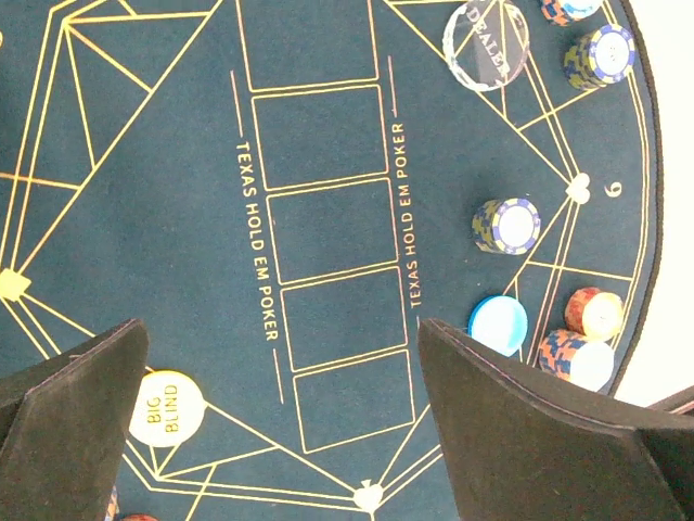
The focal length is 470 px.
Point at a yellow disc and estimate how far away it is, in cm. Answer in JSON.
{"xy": [169, 411], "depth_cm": 30.2}
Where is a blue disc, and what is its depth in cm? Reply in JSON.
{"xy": [498, 322], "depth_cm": 35.6}
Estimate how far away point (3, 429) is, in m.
0.074
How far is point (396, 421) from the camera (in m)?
0.350
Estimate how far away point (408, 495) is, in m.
0.356
